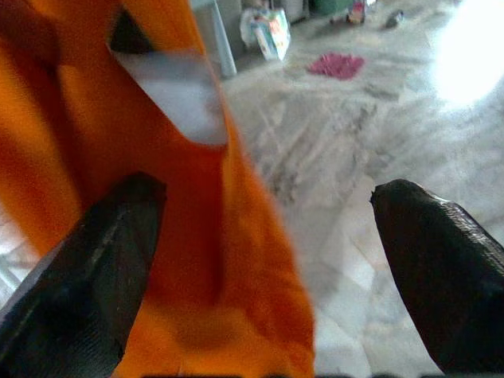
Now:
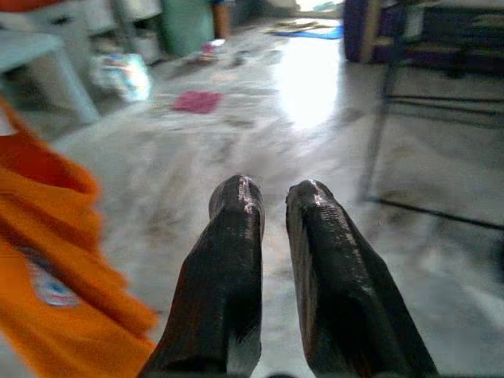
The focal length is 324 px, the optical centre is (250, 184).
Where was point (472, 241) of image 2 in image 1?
out of view
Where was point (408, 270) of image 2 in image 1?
out of view
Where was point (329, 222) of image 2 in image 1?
on the gripper
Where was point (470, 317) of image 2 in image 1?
out of view
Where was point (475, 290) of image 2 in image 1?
out of view
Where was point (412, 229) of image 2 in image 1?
out of view
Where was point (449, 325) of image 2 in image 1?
out of view
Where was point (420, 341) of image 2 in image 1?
on the gripper
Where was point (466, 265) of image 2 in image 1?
out of view
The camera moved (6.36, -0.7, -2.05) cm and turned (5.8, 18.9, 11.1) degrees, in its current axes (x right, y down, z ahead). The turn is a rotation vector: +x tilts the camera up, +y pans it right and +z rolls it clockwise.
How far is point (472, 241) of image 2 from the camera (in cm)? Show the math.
Match in image 1: out of view, so can't triangulate
Estimated depth ≈ 101.4 cm
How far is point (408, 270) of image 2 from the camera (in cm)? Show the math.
Match in image 1: out of view, so can't triangulate
Estimated depth ≈ 96.5 cm
